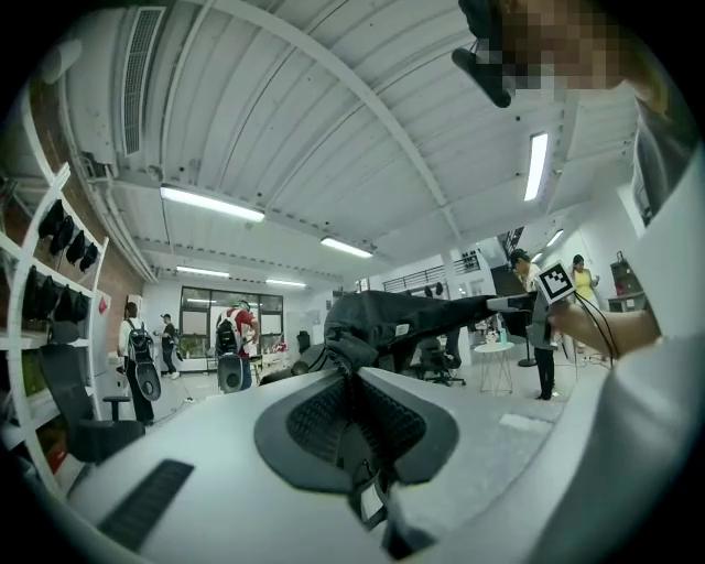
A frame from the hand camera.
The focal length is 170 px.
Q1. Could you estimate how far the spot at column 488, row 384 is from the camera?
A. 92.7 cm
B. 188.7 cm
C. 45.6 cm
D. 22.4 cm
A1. B

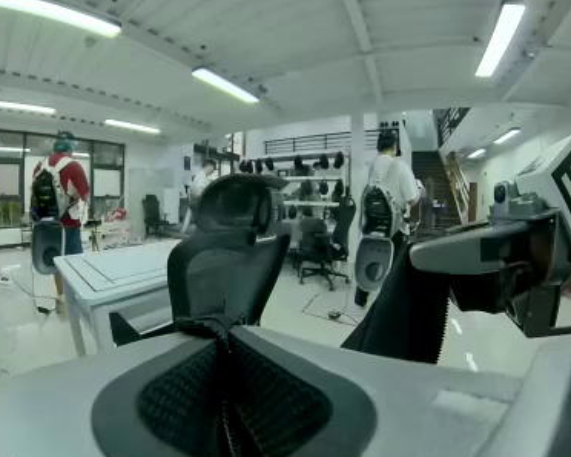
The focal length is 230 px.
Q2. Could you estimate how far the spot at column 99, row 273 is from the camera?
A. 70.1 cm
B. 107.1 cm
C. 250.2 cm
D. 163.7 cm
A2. A

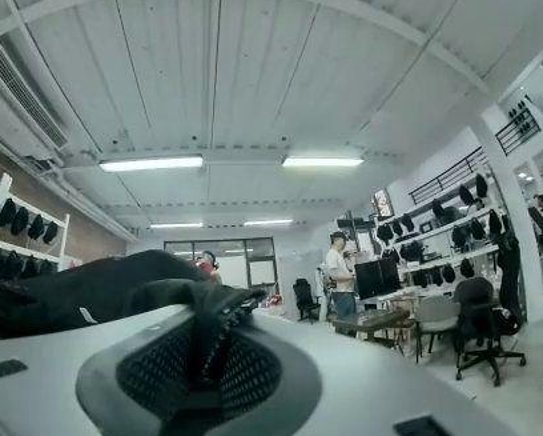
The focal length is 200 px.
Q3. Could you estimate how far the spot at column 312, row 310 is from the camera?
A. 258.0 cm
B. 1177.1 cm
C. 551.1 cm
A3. C

